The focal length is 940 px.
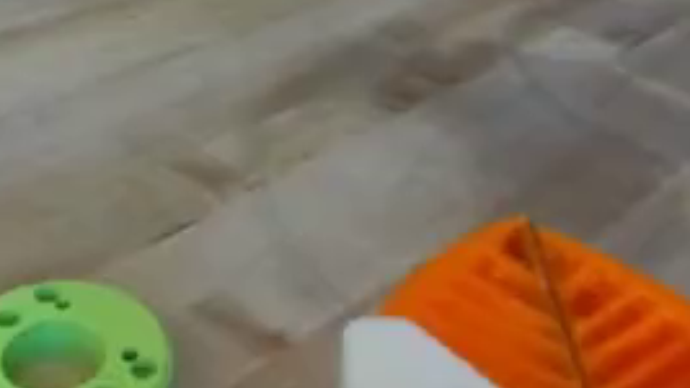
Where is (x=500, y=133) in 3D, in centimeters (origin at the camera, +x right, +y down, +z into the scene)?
(9.1, -3.6, 56.1)

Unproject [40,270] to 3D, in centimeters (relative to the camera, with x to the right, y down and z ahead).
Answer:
(-14.0, 3.5, 42.4)

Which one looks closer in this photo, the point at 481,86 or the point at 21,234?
the point at 21,234

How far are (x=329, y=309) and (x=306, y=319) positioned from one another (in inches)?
0.53

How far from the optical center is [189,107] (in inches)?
21.53

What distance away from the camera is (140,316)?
37.8cm

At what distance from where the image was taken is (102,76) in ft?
1.860

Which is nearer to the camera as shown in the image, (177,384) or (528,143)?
(177,384)

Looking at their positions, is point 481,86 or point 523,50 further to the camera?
point 523,50

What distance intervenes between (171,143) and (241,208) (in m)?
0.068

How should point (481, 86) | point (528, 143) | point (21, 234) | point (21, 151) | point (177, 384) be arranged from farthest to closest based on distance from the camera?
point (481, 86)
point (528, 143)
point (21, 151)
point (21, 234)
point (177, 384)

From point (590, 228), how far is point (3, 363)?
297 mm

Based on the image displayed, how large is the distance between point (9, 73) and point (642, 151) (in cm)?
37.9

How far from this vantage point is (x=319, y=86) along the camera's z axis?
1.907ft

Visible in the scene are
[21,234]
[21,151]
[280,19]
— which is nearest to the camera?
[21,234]

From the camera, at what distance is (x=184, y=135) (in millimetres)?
524

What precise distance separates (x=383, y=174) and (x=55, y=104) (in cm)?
19.3

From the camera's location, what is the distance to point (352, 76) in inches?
23.52

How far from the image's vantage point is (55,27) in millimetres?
609

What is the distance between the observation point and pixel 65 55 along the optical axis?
58.3 cm

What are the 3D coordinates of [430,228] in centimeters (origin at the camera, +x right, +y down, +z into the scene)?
(4.3, 1.8, 48.0)

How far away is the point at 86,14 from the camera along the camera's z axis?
0.630 meters

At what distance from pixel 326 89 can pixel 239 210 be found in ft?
0.448
